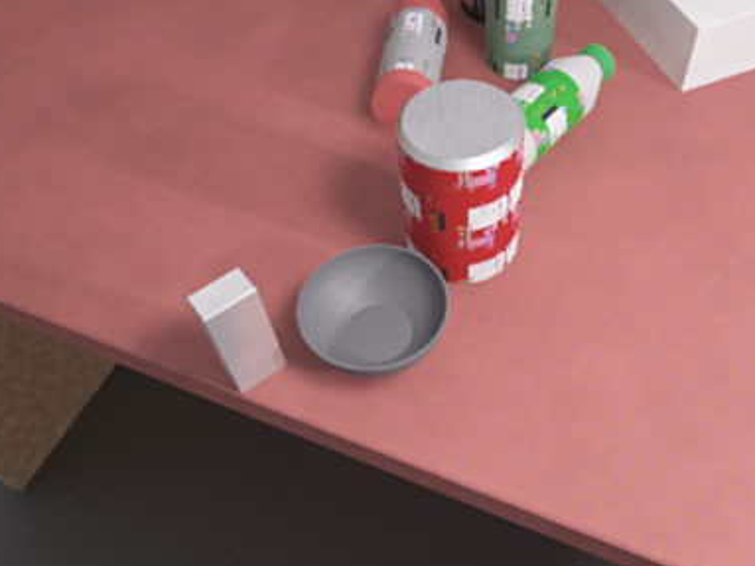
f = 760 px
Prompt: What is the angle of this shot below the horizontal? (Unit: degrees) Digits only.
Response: 52

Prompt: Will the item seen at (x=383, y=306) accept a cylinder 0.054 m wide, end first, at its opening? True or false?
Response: True.

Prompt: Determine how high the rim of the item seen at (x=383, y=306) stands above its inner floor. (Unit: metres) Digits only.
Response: 0.031

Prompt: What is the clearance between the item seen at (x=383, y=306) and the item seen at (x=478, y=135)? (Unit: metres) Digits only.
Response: 0.008

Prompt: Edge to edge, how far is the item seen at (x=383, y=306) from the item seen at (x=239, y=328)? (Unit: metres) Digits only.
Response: 0.015

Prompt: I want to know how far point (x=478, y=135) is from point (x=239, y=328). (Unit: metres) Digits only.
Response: 0.171

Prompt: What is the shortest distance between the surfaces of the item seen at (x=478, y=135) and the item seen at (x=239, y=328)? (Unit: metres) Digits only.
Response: 0.109

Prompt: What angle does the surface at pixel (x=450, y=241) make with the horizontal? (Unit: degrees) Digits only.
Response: 90

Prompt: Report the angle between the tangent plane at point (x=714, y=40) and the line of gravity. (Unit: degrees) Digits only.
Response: 0

